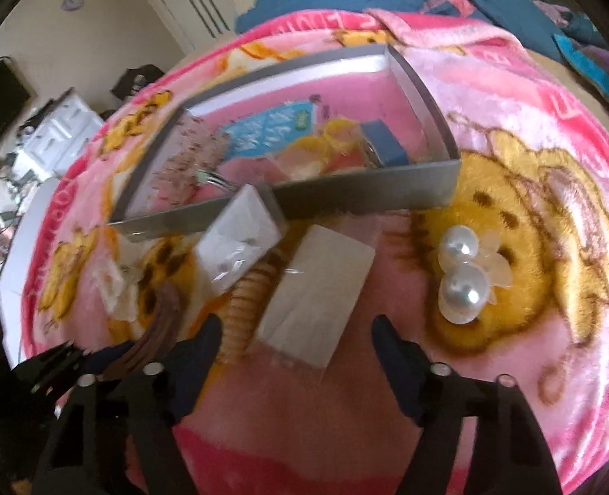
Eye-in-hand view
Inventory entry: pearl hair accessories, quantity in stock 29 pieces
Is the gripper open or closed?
It is open.
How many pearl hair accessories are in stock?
The inventory lists 29 pieces in stock.
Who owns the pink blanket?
Can't tell from the photo.
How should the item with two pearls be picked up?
Grip it gently so the pearls don't get scratched or come loose.
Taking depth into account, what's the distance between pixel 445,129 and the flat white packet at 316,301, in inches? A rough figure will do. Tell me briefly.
Roughly 5 inches.
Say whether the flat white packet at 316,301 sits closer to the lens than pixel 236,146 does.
Yes.
